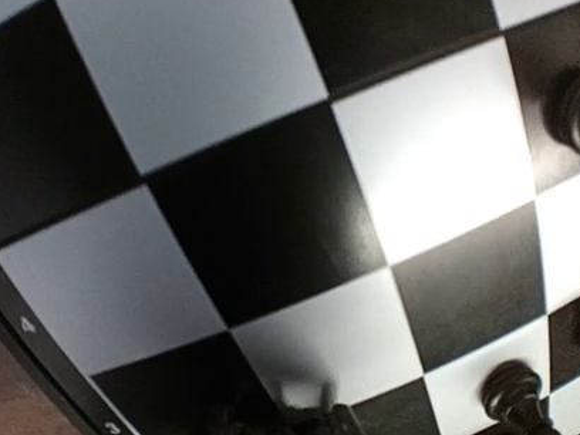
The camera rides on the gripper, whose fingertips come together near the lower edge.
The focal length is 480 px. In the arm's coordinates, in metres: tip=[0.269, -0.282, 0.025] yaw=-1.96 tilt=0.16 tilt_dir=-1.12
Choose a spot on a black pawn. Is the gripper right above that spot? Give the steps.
Black pawn: at (511, 391)
Going straight down, the gripper lands at: (278, 425)
Offset right in the image: about 0.054 m
Offset up in the image: about 0.004 m
Image right, in the arm's axes = (cos(yaw), sin(yaw)) = (cos(-1.96), sin(-1.96)) = (-0.379, -0.925)
Image up, in the arm's axes = (-sin(yaw), cos(yaw)) = (0.925, -0.379)
Move = offset right * image right + offset up * image up = 0.054 * (-0.379, -0.925) + 0.004 * (0.925, -0.379) = (-0.017, -0.051) m
Target = tip + move = (0.269, -0.282) + (-0.017, -0.051) = (0.252, -0.333) m
Length of the move = sqrt((-0.017)^2 + (-0.051)^2) = 0.054 m
Lined up (within 0.02 m)? 0.054 >= 0.02, so no
